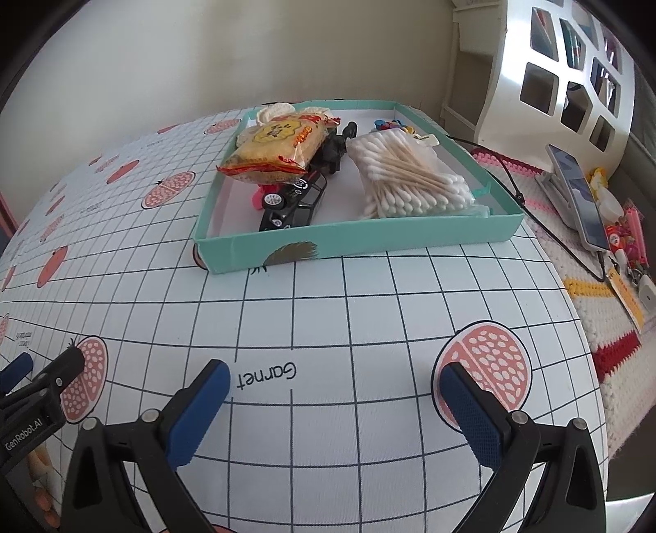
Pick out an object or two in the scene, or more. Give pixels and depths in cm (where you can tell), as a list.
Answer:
- table (328, 312): 13.3 cm
- knitted mat (591, 295)
- phone (578, 197)
- yellow snack packet (275, 152): 12.6 cm
- teal box (361, 242): 14.4 cm
- black toy car (295, 201): 14.1 cm

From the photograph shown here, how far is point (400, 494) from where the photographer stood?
79 millimetres

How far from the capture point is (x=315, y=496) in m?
0.080

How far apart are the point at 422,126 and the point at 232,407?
34.3 centimetres

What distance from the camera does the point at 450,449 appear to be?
0.293 ft

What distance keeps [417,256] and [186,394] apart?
0.148m

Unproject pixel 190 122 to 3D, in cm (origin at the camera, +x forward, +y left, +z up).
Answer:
(39.7, 30.7, 36.4)

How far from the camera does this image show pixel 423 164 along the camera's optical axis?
14.0 centimetres

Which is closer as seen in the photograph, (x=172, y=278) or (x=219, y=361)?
(x=219, y=361)

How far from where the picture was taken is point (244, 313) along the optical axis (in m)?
0.132

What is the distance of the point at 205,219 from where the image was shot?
143mm

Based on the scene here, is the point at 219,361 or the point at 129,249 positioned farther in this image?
the point at 129,249

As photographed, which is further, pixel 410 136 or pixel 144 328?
pixel 410 136

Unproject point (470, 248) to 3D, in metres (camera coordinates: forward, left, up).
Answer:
(0.162, -0.101, 0.029)

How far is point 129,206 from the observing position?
210 millimetres

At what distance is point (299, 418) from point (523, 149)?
434mm

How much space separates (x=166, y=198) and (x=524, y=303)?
1.083 ft

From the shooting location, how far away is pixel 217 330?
0.413 ft
